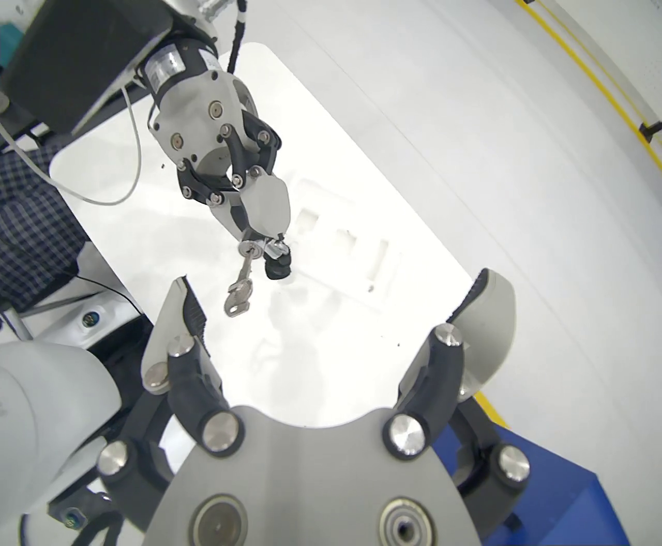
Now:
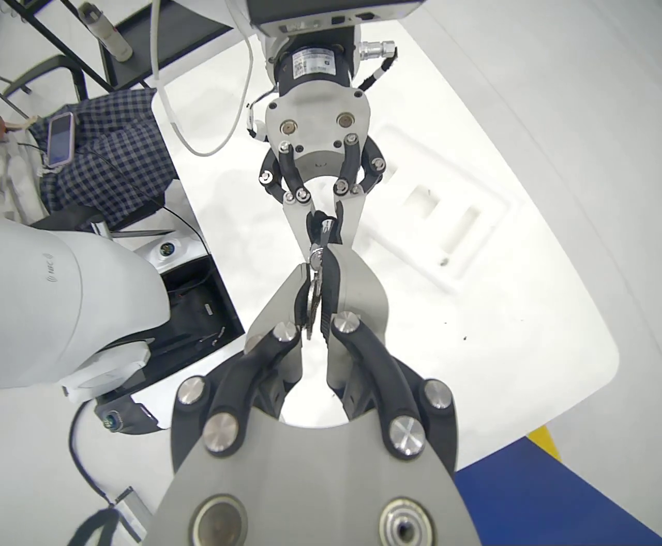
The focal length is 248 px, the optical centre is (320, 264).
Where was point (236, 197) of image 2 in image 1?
[169, 262]
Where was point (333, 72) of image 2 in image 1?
moved
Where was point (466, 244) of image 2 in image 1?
[385, 270]
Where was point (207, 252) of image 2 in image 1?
[138, 312]
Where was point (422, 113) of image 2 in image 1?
[331, 162]
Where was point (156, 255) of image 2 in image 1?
[79, 327]
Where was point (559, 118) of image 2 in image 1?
[438, 131]
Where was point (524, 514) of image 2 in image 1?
hidden
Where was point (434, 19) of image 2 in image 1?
[325, 49]
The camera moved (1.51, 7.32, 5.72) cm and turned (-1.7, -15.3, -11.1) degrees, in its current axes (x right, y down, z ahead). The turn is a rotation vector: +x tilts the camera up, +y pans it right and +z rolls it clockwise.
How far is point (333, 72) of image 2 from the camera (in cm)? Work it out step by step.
In image 1: it moved, so can't triangulate
Depth by eye ≈ 16.6 cm
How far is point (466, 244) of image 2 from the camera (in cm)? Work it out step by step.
In image 1: (385, 270)
Lens distortion: small
With the camera's turn undone = (385, 270) rotated by (1.7, 15.3, 11.1) degrees = (460, 284)
Disparity in y = 284 - 244 = 40 px
Pixels from centre = 284 - 264 = 20 px
Depth = (focal length * move down - pixels from centre * move ahead) / disparity = (248 * 7.32 - 20 * 5.72) / 40 = (1815.36 - 114.4) / 40 = 1700.96 / 40 = 42.5 cm
